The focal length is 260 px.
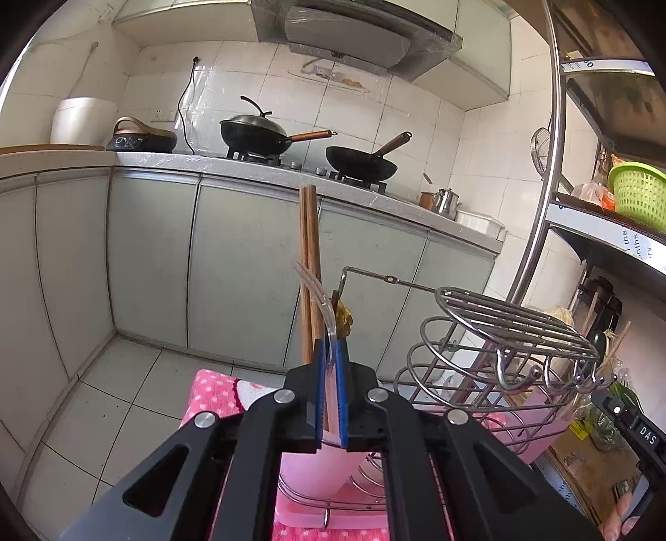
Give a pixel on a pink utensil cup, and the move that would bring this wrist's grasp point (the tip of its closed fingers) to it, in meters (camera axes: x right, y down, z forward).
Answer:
(316,462), offset (-0.008, 0.075, -0.003)

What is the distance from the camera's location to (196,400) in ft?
0.85

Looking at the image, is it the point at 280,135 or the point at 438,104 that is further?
the point at 438,104

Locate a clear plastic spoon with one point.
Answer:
[313, 287]

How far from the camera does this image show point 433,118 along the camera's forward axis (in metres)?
1.20

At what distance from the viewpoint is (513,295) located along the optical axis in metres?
0.44

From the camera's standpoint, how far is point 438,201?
1109 mm

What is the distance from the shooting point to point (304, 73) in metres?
1.03

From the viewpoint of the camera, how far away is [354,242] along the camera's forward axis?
2.743ft

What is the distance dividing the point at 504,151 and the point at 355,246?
912 mm

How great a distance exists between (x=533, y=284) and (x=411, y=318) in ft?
1.69

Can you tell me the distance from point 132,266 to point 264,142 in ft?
2.25

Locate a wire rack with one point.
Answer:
(512, 321)

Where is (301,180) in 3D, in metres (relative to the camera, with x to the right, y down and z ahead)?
(-0.085, -0.305, 0.729)

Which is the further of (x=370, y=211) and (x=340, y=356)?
(x=370, y=211)

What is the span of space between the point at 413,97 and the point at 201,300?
1499 millimetres

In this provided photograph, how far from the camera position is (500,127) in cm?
91.6

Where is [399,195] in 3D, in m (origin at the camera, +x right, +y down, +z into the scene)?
(0.389, -0.484, 1.356)

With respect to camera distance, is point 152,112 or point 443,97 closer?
point 152,112

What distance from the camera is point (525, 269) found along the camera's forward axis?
422 millimetres
